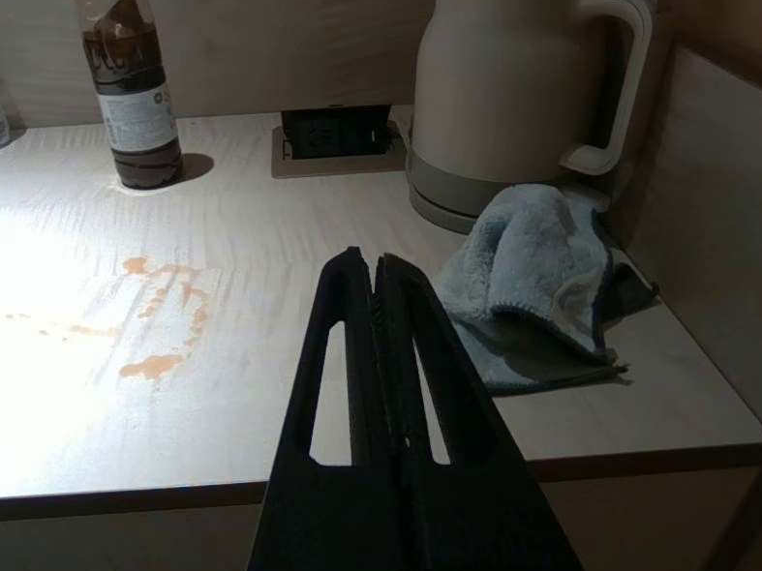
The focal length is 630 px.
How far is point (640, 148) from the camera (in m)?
0.432
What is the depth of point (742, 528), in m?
0.362
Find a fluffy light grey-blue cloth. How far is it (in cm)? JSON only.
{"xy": [525, 275], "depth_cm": 34.6}
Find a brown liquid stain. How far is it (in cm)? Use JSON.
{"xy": [155, 364], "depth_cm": 39.7}
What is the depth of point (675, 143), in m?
0.396
